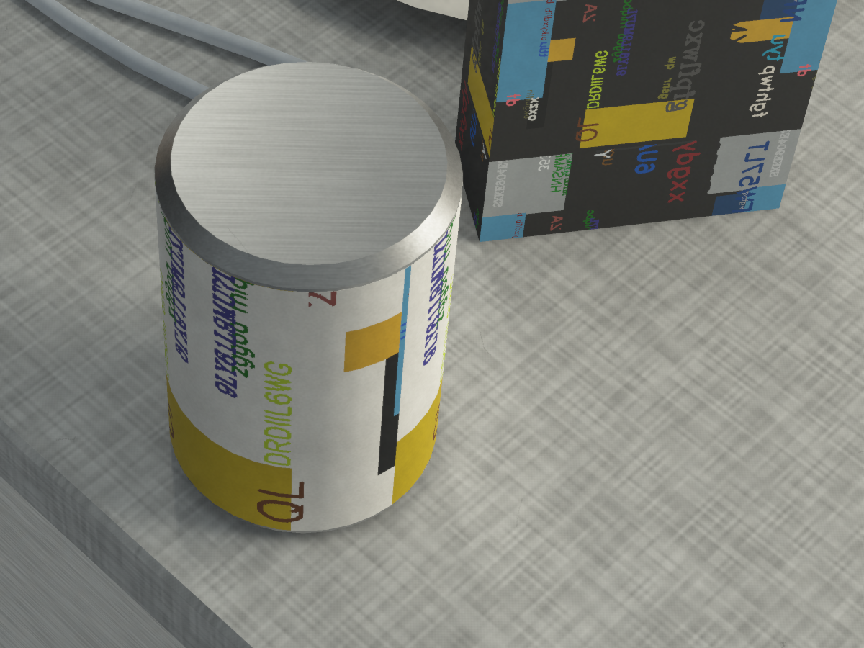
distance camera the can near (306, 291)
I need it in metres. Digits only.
0.493
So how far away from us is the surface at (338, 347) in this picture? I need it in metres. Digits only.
0.511
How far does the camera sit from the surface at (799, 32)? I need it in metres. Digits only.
0.600
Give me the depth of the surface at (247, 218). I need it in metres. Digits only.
0.499
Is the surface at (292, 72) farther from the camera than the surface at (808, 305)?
no
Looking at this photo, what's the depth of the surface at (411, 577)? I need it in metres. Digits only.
0.570
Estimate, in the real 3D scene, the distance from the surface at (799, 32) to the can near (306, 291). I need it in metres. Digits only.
0.185
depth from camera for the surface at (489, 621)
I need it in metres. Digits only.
0.563
